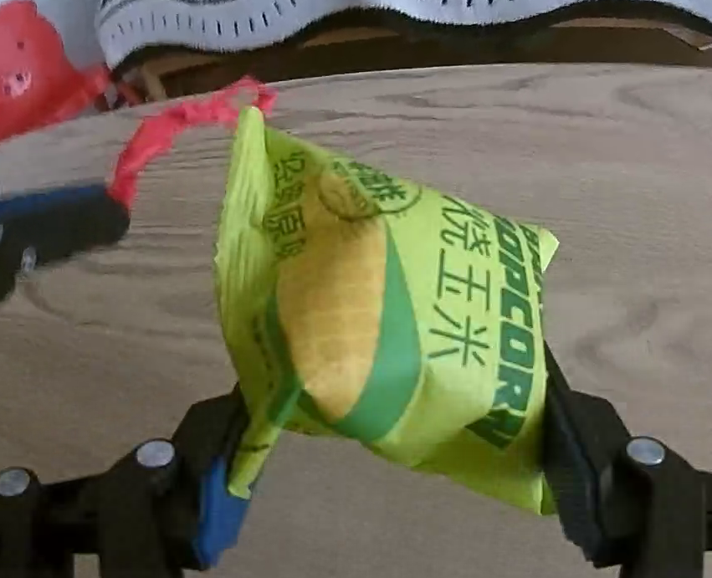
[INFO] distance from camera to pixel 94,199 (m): 0.149
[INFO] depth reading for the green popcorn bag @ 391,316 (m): 0.078
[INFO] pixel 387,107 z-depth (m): 0.310
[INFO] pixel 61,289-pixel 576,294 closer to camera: pixel 576,294
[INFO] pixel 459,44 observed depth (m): 0.702
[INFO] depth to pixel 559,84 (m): 0.279
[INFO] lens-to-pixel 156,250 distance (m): 0.284
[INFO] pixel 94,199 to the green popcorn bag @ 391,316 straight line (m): 0.119
